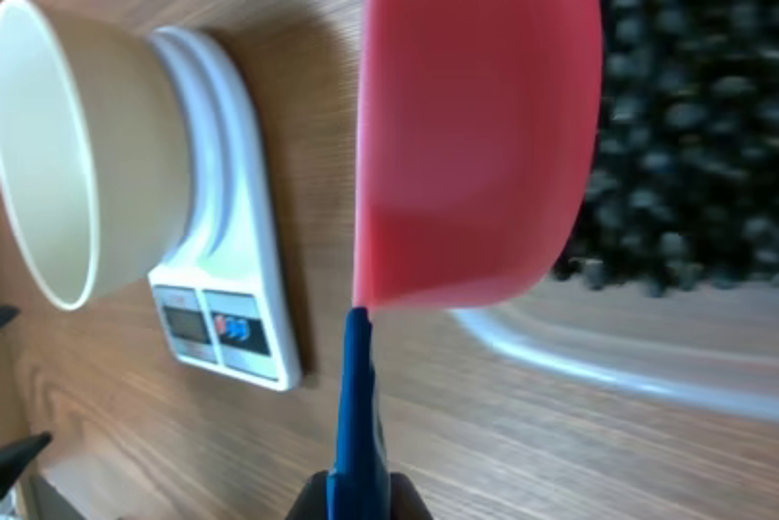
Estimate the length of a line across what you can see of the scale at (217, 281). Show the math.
Real size ≈ 21.5 cm
Edges: (174, 28), (233, 376)
Size in pixels = √((233 − 174)² + (376 − 28)²) = 353 px
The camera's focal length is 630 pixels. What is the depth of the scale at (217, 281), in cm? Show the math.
Depth = focal length × real size ÷ size in pixels = 630 × 21.5 ÷ 353 = 38.4 cm
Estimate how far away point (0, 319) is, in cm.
44.6
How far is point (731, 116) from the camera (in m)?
0.15
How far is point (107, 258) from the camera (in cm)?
30.9
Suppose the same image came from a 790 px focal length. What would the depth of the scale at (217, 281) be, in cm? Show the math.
Depth = focal length × real size ÷ size in pixels = 790 × 21.5 ÷ 353 = 48.1 cm
